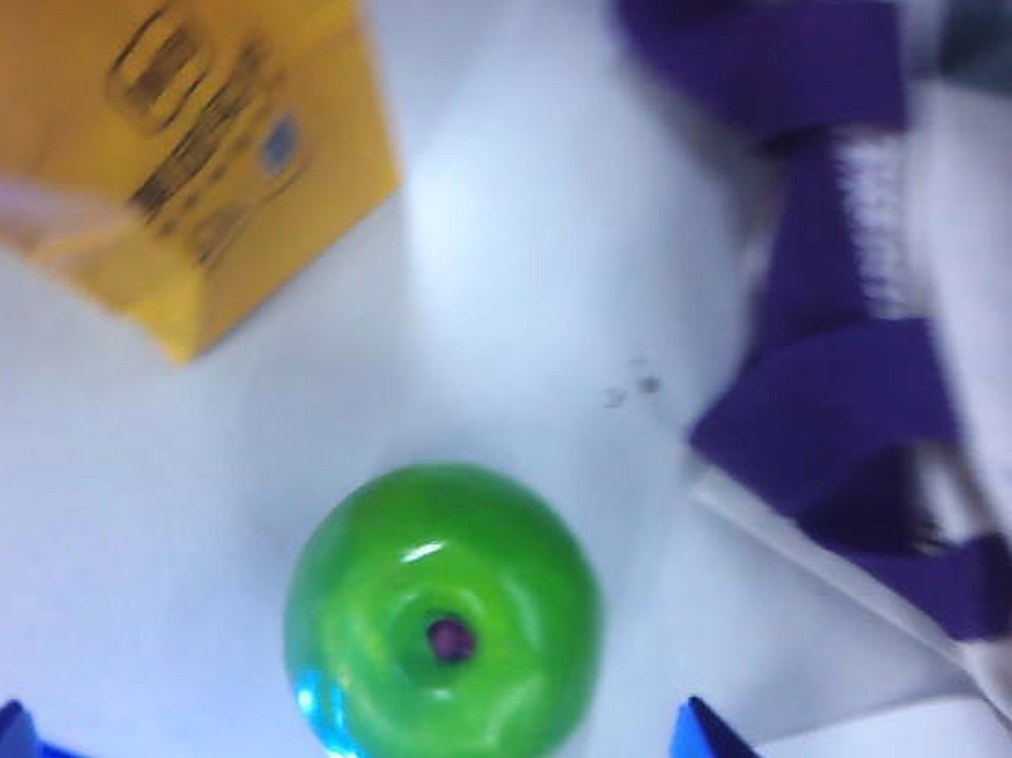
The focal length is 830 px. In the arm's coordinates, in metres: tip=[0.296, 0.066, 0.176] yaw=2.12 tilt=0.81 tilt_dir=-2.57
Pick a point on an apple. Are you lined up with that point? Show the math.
Apple: pixel (446, 633)
Where the gripper would land if lowered straight down: (405, 663)
Error right in the picture: about 0.009 m
Error up in the picture: about 0.006 m
Picture right, in the arm's axes = (cos(yaw), sin(yaw)) = (cos(2.12), sin(2.12)) = (-0.522, 0.853)
Picture up, in the arm's axes = (-sin(yaw), cos(yaw)) = (-0.853, -0.522)
Move = error right * picture right + error up * picture up = 0.009 * (-0.522, 0.853) + 0.006 * (-0.853, -0.522) = (-0.010, 0.005) m
Target = tip + move = (0.296, 0.066) + (-0.010, 0.005) = (0.286, 0.071) m
Distance to move = sqrt((-0.010)^2 + 0.005^2) = 0.011 m
Lined up (within 0.02 m)? 0.011 < 0.02, so yes
